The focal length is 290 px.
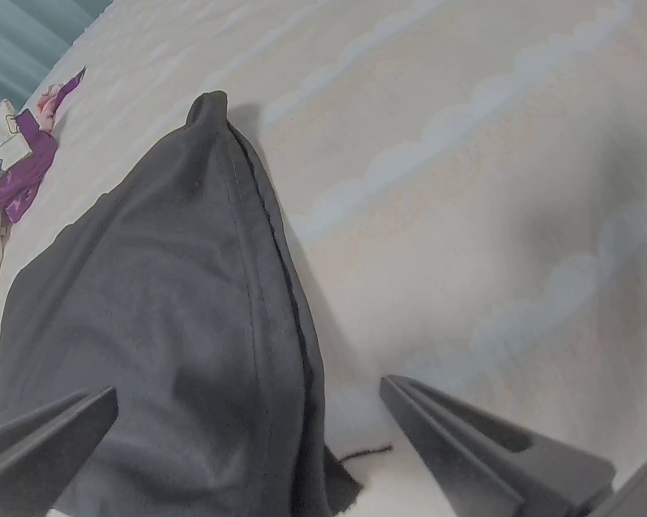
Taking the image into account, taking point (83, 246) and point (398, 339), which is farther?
point (83, 246)

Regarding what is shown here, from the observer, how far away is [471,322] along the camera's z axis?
0.097m

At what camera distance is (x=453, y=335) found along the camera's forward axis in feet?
0.321

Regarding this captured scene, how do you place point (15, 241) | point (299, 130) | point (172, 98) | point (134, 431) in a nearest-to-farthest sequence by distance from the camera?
point (134, 431)
point (299, 130)
point (172, 98)
point (15, 241)

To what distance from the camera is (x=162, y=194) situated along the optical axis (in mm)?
136

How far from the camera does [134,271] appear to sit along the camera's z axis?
0.416 feet

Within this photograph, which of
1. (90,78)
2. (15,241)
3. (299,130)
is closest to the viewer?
(299,130)

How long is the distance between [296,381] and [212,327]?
1.61 inches

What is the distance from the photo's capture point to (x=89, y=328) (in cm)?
12.4

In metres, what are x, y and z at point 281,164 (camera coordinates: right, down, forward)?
(-0.020, -0.047, 0.144)

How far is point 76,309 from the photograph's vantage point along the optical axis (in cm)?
13.1

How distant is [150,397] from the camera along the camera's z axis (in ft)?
0.338

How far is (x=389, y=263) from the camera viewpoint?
112 millimetres

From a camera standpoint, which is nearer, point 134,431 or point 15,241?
point 134,431

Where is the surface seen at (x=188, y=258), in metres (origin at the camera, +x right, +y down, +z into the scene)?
(-0.060, 0.001, 0.122)

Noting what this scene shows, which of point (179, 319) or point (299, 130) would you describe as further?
point (299, 130)

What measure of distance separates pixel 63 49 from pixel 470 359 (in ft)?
6.018

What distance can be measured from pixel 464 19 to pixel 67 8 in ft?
5.507

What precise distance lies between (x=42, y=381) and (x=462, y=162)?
256 millimetres

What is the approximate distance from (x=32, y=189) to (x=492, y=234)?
498mm

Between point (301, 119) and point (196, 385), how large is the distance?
13.9 centimetres

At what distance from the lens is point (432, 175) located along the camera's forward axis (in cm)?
11.6

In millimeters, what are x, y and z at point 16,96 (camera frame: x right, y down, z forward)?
(-1582, -892, 851)
